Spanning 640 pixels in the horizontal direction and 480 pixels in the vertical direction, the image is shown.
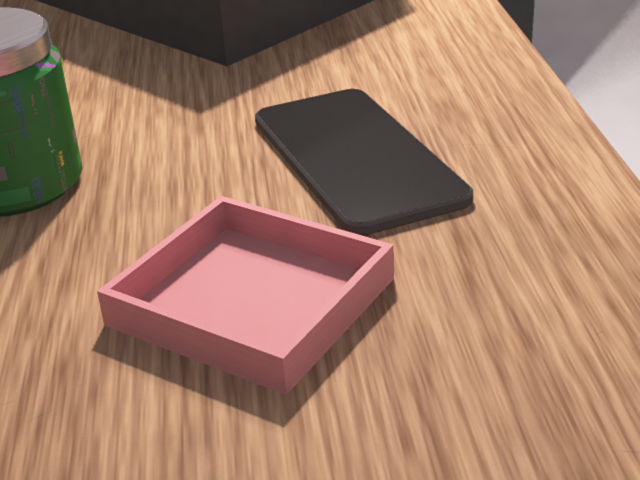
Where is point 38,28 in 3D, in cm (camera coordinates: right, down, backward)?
(-15.2, -11.4, -55.2)

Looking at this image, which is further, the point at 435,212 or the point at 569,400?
the point at 435,212

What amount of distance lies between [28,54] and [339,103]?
0.673ft

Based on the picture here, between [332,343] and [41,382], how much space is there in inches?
5.14

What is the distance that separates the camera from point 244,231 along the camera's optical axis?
54.1 centimetres

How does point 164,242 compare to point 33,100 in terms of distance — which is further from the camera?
point 33,100

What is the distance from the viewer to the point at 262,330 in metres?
0.471

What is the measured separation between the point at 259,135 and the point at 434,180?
0.430ft

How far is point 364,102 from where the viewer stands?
658 millimetres

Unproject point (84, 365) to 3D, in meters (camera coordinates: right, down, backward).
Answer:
(-0.106, 0.057, -0.461)

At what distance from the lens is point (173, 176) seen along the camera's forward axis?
1.985 ft

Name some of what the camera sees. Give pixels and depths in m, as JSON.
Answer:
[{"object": "tray", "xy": [249, 291], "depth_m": 0.498}]

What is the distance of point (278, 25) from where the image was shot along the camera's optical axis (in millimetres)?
765

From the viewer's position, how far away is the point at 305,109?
65.4 centimetres

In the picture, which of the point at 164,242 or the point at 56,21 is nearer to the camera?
the point at 164,242

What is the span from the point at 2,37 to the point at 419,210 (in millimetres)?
240

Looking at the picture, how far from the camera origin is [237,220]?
21.23 inches

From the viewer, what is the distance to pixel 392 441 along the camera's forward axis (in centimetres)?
41.1
